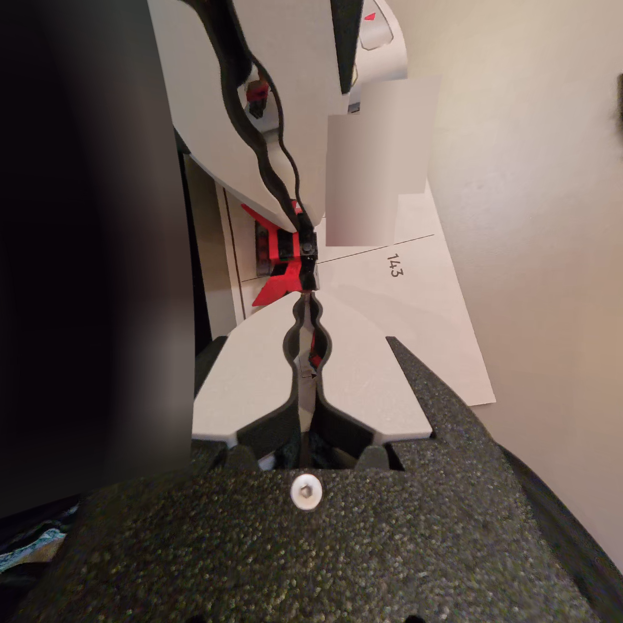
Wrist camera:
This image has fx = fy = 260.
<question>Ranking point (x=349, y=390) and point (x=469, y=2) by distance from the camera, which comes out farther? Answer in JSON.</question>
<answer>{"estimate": "point (x=469, y=2)"}</answer>
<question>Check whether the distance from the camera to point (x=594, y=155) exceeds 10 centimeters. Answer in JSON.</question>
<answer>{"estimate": true}</answer>
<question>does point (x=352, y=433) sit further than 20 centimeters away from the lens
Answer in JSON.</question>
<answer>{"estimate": false}</answer>
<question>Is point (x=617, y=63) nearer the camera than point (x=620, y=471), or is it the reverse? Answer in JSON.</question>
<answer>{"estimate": "point (x=620, y=471)"}</answer>
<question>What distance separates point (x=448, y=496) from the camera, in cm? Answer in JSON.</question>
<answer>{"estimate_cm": 5.0}</answer>
